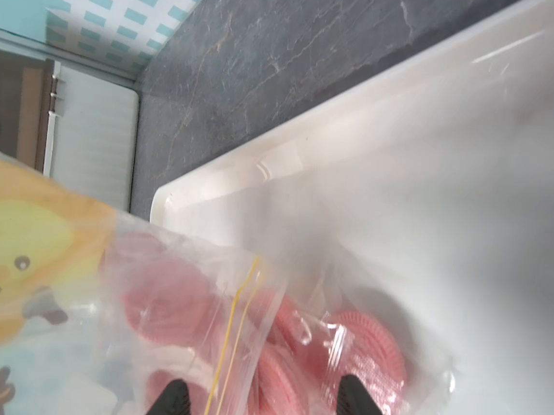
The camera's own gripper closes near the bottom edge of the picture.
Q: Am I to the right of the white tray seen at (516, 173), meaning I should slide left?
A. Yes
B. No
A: B
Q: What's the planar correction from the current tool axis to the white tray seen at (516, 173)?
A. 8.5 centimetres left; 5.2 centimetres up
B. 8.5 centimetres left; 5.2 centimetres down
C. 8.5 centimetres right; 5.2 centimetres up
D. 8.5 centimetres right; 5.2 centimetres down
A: C
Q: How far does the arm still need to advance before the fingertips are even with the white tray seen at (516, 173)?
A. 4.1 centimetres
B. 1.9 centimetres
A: A
